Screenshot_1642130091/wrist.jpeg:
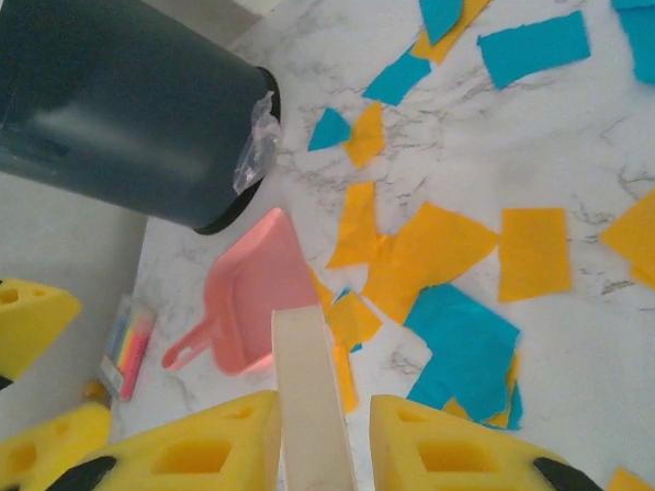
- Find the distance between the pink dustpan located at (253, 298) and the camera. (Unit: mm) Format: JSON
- {"value_mm": 454}
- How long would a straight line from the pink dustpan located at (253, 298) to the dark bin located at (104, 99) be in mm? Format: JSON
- {"value_mm": 235}
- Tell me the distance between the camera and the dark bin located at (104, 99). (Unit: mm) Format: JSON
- {"value_mm": 386}
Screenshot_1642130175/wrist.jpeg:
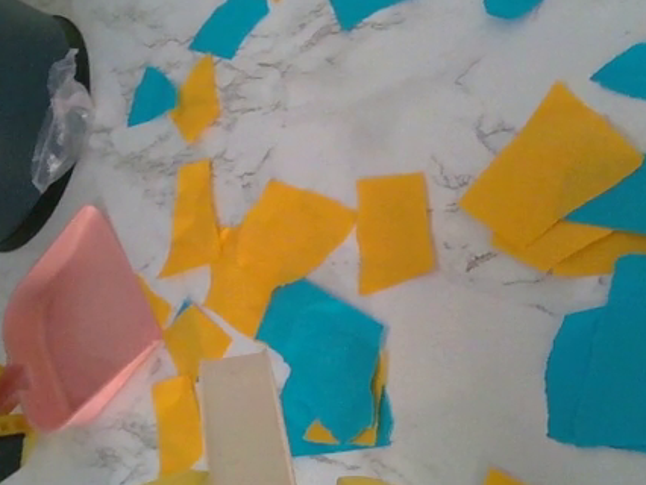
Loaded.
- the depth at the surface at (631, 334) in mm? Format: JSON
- {"value_mm": 223}
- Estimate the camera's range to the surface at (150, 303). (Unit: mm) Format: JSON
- {"value_mm": 397}
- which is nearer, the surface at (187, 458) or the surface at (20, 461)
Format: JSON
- {"value": "surface at (187, 458)"}
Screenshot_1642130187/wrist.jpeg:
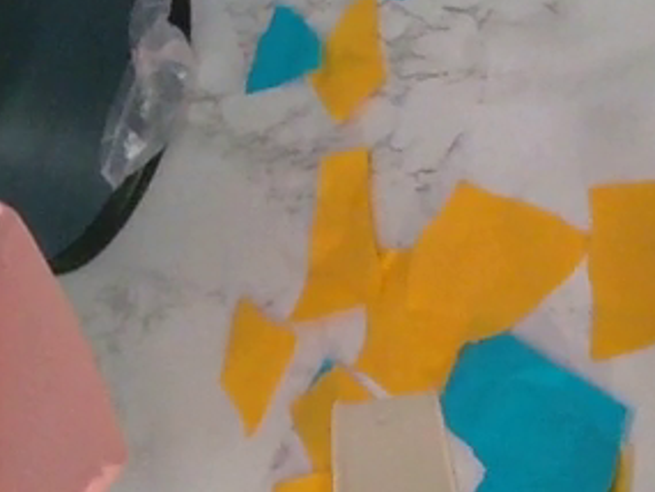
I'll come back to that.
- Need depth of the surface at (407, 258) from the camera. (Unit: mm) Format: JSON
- {"value_mm": 364}
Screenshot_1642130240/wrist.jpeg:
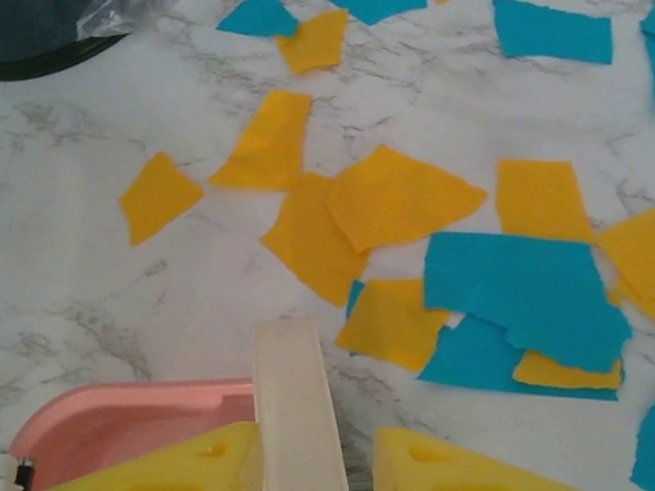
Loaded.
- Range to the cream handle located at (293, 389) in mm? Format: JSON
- {"value_mm": 155}
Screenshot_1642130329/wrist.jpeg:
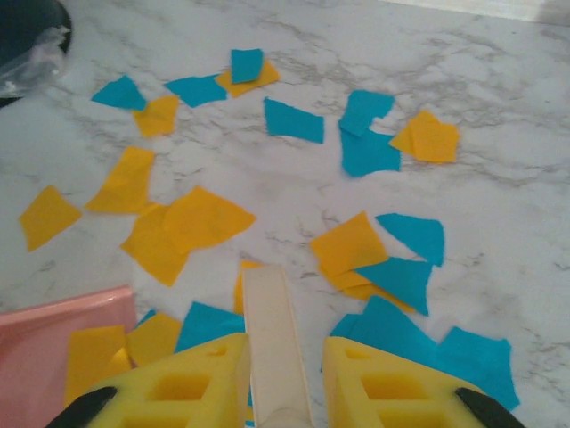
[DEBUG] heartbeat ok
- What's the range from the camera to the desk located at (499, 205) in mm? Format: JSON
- {"value_mm": 335}
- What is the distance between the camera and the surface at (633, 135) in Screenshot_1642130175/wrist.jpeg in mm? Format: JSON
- {"value_mm": 239}
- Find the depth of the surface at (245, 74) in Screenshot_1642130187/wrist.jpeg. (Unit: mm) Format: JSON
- {"value_mm": 483}
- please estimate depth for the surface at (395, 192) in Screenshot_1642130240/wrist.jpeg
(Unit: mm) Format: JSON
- {"value_mm": 292}
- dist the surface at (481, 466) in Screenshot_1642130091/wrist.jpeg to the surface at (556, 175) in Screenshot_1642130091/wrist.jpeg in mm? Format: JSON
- {"value_mm": 232}
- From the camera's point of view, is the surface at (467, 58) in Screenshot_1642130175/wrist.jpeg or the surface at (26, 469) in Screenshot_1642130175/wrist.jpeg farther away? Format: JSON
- {"value": "surface at (26, 469) in Screenshot_1642130175/wrist.jpeg"}
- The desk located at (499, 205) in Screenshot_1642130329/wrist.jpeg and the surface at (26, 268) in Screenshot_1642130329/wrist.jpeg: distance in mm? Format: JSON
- {"value_mm": 434}
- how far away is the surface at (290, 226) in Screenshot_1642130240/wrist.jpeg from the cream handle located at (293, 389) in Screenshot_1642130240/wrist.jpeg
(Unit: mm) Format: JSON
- {"value_mm": 151}
